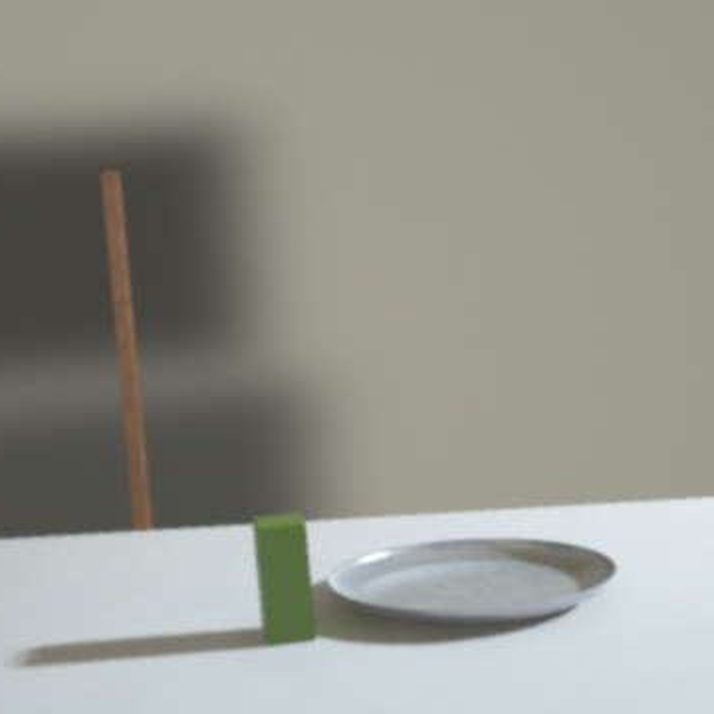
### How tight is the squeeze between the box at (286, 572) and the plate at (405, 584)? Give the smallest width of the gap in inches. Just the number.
0.7

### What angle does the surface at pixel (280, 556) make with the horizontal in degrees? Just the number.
90

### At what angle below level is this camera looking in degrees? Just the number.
1

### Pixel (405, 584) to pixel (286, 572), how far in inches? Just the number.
4.5

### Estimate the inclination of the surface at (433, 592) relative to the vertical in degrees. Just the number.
90

